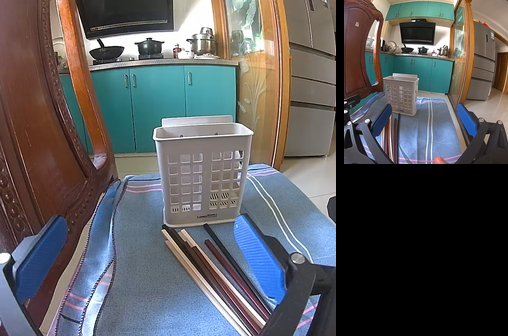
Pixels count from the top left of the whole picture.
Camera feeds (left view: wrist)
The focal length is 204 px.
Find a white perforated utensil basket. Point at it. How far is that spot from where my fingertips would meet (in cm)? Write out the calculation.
Where the fingertips would meet: at (149, 212), depth ≈ 13.1 cm
White perforated utensil basket: at (201, 173), depth ≈ 27.7 cm
Forward = object depth - fingertip depth = 27.7 - 13.1 = 14.6 cm
Right of the fingertips ≈ 7.2 cm
Down from the fingertips ≈ -1.5 cm
Total distance = √(forward² + right² + down²) = √(14.6² + 7.2² + (-1.5)²) = 16.3 cm
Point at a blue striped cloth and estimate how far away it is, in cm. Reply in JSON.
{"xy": [159, 303], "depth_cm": 18.8}
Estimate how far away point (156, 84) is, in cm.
144.1
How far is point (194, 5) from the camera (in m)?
1.569
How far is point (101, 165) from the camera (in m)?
0.345
